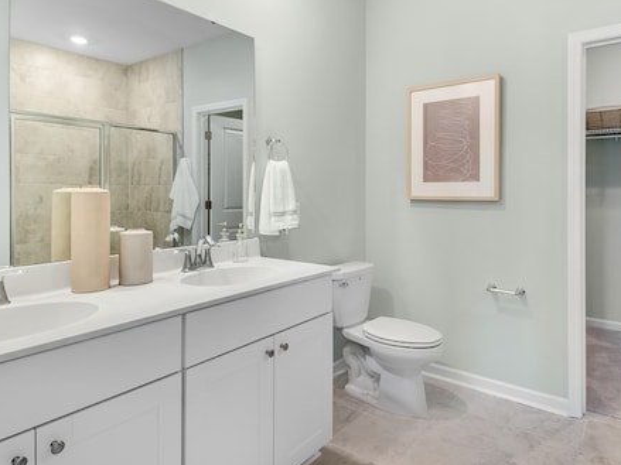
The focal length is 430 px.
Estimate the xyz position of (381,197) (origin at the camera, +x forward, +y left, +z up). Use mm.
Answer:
(2943, -503, 253)

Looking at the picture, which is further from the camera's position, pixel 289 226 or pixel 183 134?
pixel 289 226

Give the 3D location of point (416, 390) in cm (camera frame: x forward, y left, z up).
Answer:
(232, -58, -85)

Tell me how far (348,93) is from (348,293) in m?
1.31

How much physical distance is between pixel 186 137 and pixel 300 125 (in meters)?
0.76

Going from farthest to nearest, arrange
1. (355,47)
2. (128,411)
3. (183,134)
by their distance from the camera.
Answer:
(355,47) → (183,134) → (128,411)

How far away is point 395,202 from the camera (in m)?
2.88

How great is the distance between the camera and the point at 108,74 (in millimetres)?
1677

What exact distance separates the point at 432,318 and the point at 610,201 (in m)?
2.00

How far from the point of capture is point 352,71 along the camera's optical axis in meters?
2.82

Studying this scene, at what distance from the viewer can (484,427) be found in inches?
85.7

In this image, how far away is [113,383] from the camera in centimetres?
118

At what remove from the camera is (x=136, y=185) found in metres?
1.76

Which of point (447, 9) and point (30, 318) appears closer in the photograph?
point (30, 318)

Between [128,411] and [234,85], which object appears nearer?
[128,411]

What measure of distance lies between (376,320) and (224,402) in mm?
1268

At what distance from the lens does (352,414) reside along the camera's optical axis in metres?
2.37

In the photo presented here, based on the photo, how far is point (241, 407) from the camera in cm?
153

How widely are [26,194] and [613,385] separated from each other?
10.5 feet

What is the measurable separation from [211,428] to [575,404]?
1.91 metres

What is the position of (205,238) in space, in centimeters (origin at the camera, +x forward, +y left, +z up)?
(199, 47, -2)

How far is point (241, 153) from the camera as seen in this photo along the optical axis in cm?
216

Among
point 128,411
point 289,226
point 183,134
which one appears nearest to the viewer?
point 128,411
